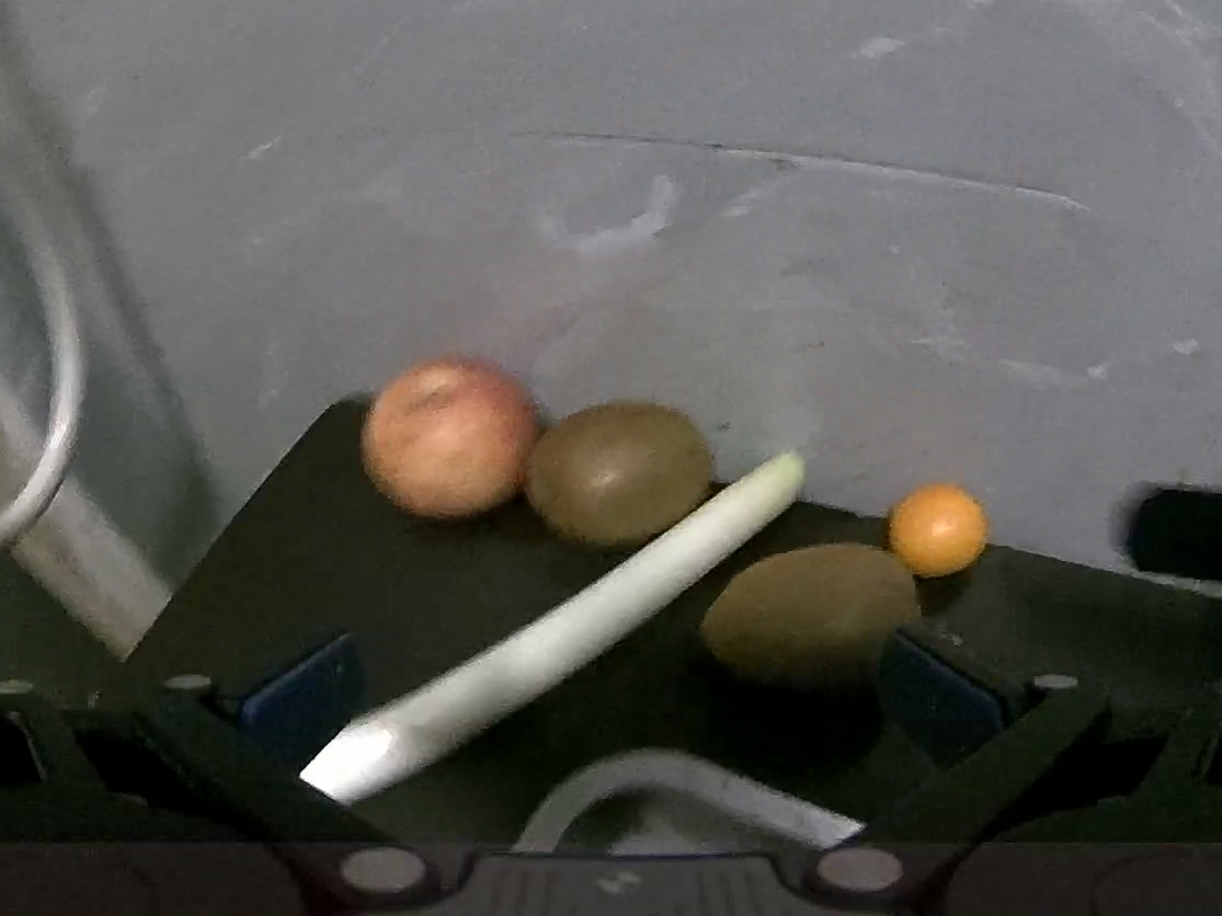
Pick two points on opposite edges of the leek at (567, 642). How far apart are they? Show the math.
Actual size: about 2.2 cm
Edge pixels: (548, 611), (583, 668)
Apparent size = sqrt((583 - 548)^2 + (668 - 611)^2) = 67 px
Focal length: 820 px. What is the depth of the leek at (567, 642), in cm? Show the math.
Depth = focal length * actual size / apparent size = 820 * 2.2 / 67 = 26.9 cm
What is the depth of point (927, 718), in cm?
12.2
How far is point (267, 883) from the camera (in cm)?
5.3
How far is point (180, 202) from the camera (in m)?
0.343
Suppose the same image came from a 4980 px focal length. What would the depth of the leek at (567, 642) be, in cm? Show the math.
Depth = focal length * actual size / apparent size = 4980 * 2.2 / 67 = 163.5 cm
